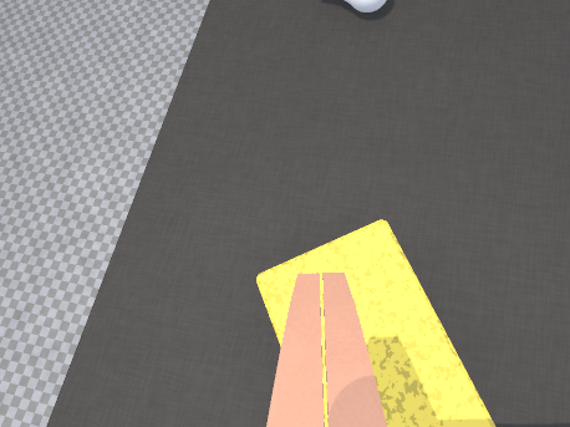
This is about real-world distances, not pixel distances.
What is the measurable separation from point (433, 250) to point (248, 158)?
127 millimetres

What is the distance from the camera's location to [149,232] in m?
0.288

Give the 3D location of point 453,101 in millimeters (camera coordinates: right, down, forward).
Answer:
(105, -70, 281)

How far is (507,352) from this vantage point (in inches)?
8.80

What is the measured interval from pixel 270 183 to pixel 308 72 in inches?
3.32

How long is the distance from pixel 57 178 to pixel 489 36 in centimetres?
148.0

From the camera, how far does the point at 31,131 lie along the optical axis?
1598mm

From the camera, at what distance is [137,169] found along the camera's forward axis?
145.7 centimetres

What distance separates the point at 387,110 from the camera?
287 mm

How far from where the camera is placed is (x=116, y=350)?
0.264 meters

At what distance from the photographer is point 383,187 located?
10.58 inches

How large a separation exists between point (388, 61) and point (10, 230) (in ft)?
4.866

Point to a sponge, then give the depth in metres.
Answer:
(400,352), 0.202 metres

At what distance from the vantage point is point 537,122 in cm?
26.5

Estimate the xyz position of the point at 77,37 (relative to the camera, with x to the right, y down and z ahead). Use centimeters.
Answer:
(-75.5, -64.3, 172.6)
